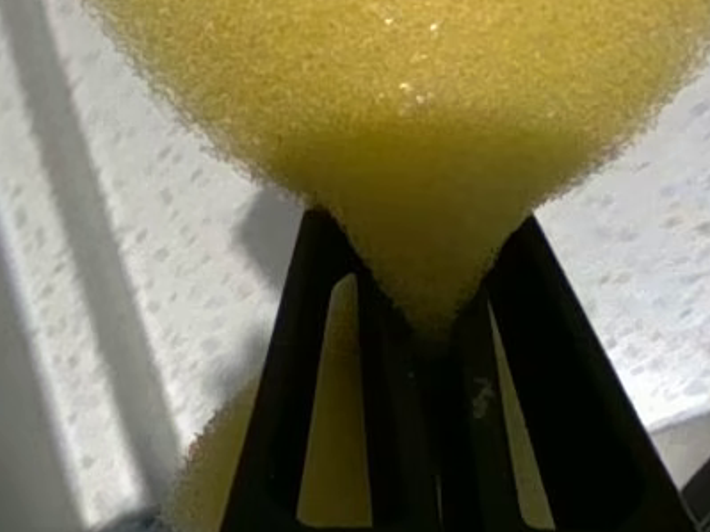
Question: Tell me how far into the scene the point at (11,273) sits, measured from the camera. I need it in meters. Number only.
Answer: 0.275

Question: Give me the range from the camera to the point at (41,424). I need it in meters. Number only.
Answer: 0.264

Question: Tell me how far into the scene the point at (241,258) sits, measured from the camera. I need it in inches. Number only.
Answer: 12.4

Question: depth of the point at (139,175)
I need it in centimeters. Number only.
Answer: 32.2

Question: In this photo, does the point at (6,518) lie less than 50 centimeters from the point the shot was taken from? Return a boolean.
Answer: True

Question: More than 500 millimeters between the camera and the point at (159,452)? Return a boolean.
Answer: False

